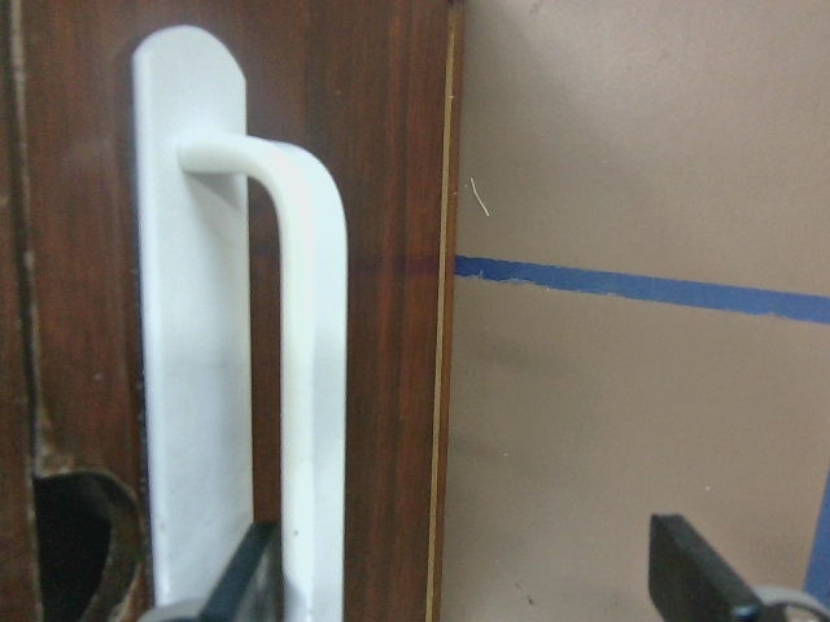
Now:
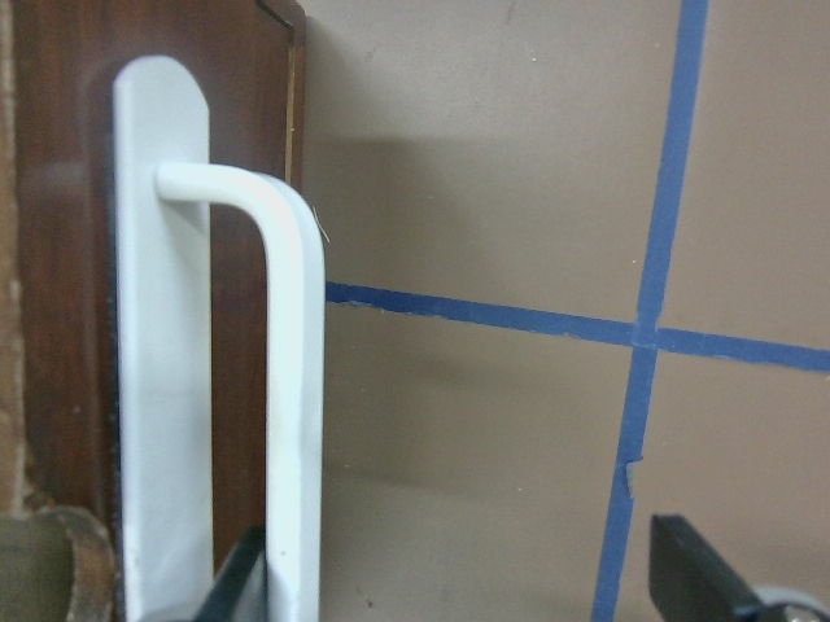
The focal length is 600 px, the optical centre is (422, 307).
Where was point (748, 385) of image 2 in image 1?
out of view
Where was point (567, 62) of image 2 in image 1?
out of view
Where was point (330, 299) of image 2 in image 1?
[487, 277]
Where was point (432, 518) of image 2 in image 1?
[602, 516]
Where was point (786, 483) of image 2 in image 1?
out of view
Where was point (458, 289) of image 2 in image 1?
[636, 263]
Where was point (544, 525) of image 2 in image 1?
[736, 530]
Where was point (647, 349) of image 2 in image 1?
out of view
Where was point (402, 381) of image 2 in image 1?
[569, 365]
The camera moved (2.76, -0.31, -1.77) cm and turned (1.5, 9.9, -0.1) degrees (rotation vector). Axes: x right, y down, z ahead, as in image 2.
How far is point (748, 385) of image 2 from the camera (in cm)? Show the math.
In image 1: out of view, so can't triangulate
Depth by eye ≈ 24.5 cm
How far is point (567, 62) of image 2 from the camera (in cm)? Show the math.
In image 1: out of view, so can't triangulate
Depth by eye ≈ 25.2 cm
